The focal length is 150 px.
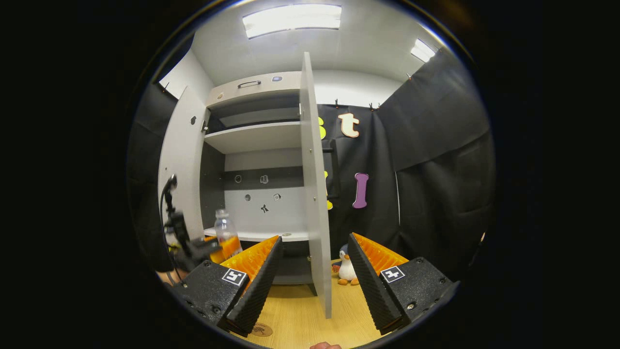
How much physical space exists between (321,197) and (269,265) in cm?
14.8

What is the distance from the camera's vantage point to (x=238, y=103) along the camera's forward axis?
0.480m

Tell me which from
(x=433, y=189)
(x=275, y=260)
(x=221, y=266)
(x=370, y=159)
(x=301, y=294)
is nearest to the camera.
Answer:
(x=221, y=266)

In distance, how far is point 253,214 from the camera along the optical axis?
2.601 feet

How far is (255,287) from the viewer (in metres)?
0.062

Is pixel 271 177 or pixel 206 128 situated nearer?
pixel 206 128

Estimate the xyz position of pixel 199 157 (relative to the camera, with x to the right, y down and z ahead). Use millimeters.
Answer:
(-485, -143, 480)

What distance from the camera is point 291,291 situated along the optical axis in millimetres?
443

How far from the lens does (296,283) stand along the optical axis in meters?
0.419

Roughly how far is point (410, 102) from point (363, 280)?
110.7cm

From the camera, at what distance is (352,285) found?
0.457 meters

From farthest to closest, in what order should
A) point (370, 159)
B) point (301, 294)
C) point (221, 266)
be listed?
point (370, 159) > point (301, 294) > point (221, 266)

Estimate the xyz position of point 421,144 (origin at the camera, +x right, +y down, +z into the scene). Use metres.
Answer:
(0.698, -0.296, 0.671)

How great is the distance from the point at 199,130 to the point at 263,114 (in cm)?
34.1

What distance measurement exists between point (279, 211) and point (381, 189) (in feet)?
2.427

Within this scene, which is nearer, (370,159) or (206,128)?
(206,128)

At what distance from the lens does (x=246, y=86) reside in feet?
1.371

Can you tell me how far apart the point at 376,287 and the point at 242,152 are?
89.5 cm

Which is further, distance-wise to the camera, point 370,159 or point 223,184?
point 370,159

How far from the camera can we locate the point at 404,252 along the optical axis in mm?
839

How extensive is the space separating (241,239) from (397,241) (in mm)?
1138

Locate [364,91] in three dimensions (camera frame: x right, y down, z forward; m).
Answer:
(0.544, -1.080, 1.070)

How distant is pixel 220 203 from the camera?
703 millimetres
